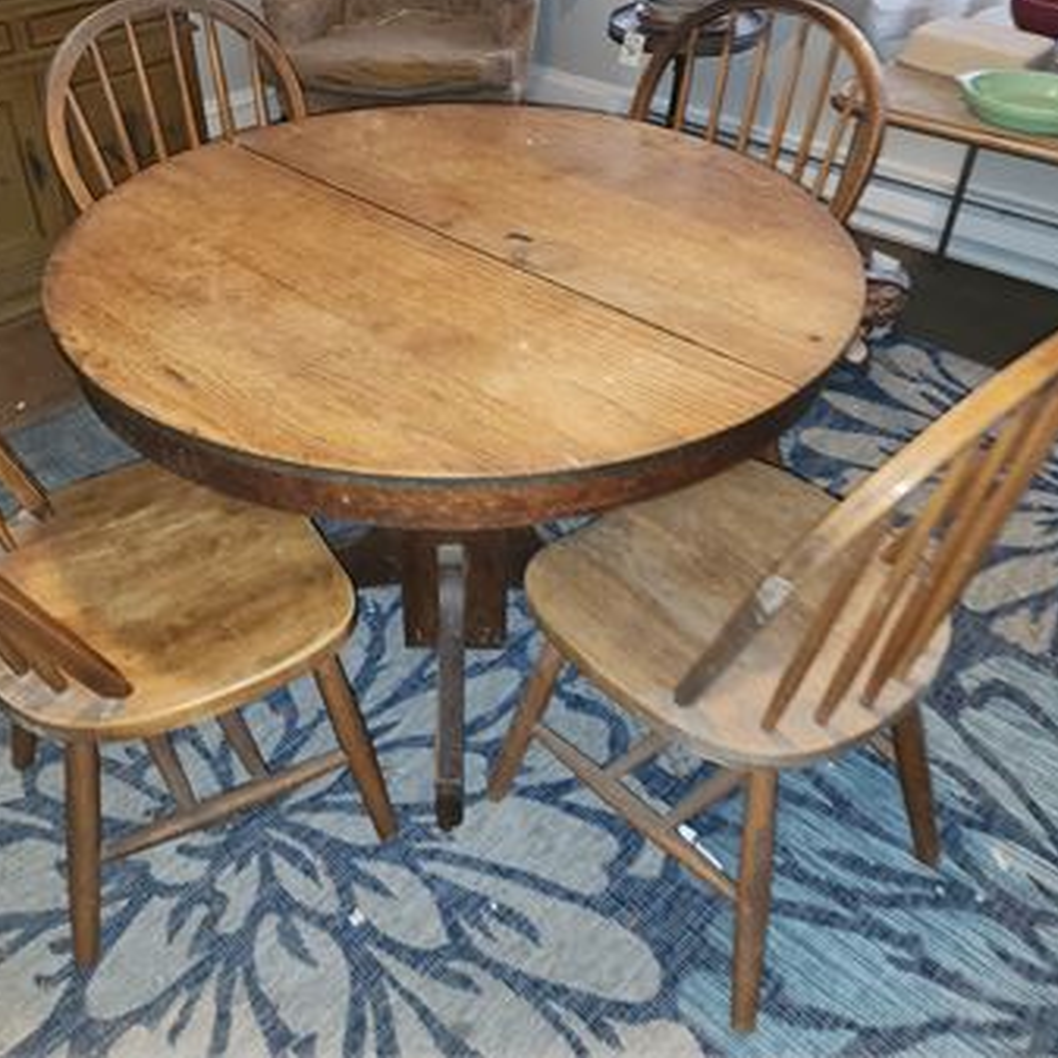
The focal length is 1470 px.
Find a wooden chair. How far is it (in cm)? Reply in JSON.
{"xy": [792, 613], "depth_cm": 173.9}
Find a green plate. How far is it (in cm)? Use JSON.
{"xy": [1040, 102], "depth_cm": 244.1}
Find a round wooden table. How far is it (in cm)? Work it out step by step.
Pixel: (453, 331)
Edges: (58, 337), (855, 324)
Apparent size = sqrt((855 - 58)^2 + (337 - 324)^2) = 797 px
Real size ≈ 96.9 cm
Depth = focal length * real size / apparent size = 1470 * 96.9 / 797 = 178.7 cm
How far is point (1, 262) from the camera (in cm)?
319.5
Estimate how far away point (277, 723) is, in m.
2.197
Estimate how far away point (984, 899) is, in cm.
193.2
